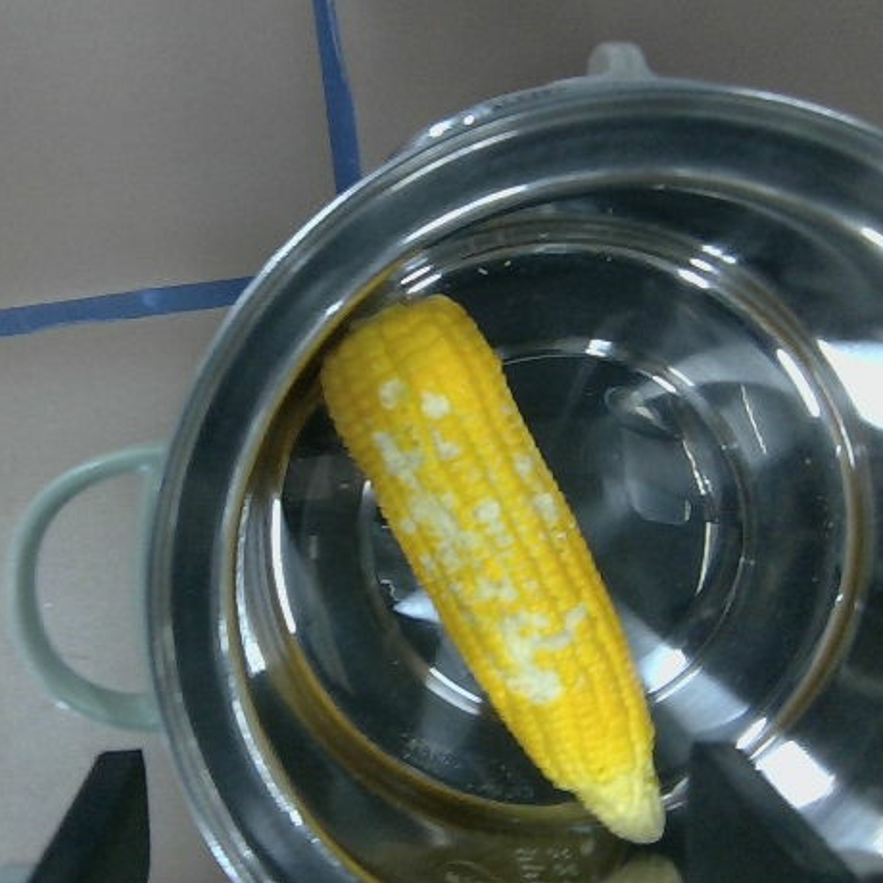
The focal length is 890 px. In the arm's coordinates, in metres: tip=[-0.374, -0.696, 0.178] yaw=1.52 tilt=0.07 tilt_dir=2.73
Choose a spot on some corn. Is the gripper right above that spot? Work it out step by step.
Corn: pixel (423, 411)
Spot straight below the gripper: (371, 601)
Error right in the picture ≈ 0.012 m
Error up in the picture ≈ 0.064 m
Picture right, in the arm's axes = (cos(yaw), sin(yaw)) = (cos(1.52), sin(1.52)) = (0.051, 0.999)
Picture up, in the arm's axes = (-sin(yaw), cos(yaw)) = (-0.999, 0.051)
Move = error right · picture right + error up · picture up = 0.012 · (0.051, 0.999) + 0.064 · (-0.999, 0.051) = (-0.063, 0.015) m
Goal = tip + move = (-0.374, -0.696) + (-0.063, 0.015) = (-0.437, -0.681) m
Distance to move = √((-0.063)² + 0.015²) = 0.065 m
Lined up (within 0.02 m)? 0.065 ≥ 0.02, so no
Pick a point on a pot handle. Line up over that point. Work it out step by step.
Pot handle: pixel (112, 705)
Spot straight below the gripper: (371, 601)
Error right in the picture ≈ -0.069 m
Error up in the picture ≈ -0.007 m
Picture right, in the arm's axes = (cos(yaw), sin(yaw)) = (cos(1.52), sin(1.52)) = (0.051, 0.999)
Picture up, in the arm's axes = (-sin(yaw), cos(yaw)) = (-0.999, 0.051)
Move = error right · picture right + error up · picture up = -0.069 · (0.051, 0.999) + (-0.007) · (-0.999, 0.051) = (0.003, -0.069) m
Goal = tip + move = (-0.374, -0.696) + (0.003, -0.069) = (-0.371, -0.765) m
Distance to move = √(0.003² + (-0.069)²) = 0.069 m
Lined up to begin with (within 0.02 m)? 0.069 ≥ 0.02, so no
